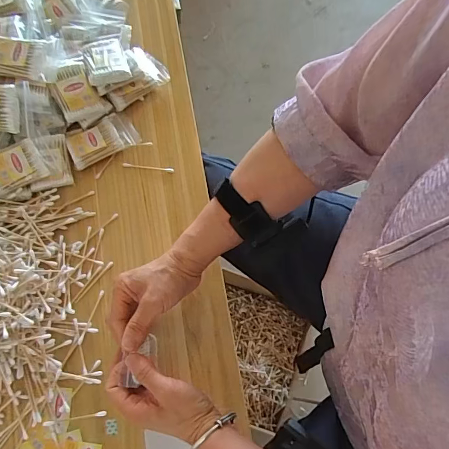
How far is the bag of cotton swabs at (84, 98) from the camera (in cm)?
54.2
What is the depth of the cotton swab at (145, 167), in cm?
55.1
